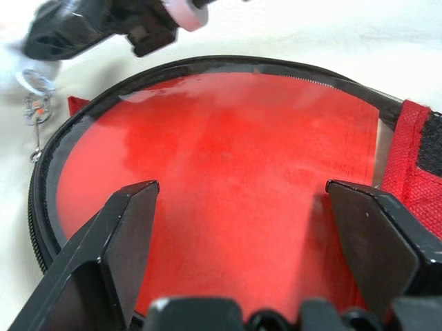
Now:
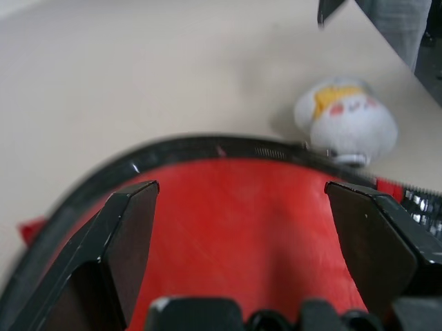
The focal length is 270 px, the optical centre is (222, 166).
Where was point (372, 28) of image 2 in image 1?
out of view
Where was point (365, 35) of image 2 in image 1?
out of view
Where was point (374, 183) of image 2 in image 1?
[399, 102]
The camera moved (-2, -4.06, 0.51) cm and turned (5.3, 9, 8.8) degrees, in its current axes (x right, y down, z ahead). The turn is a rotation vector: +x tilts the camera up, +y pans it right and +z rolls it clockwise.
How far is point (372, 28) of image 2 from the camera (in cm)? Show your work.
In image 1: out of view, so can't triangulate
Estimated depth ≈ 34.1 cm
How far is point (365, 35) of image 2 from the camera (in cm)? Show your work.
In image 1: out of view, so can't triangulate
Estimated depth ≈ 32.7 cm
